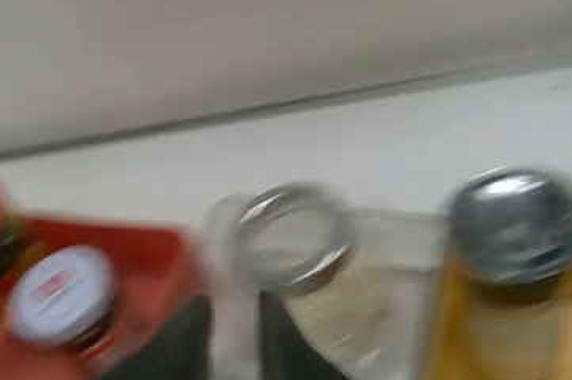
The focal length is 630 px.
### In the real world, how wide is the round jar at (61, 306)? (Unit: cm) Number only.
6.7

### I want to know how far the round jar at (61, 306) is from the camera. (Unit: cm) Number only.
37.2

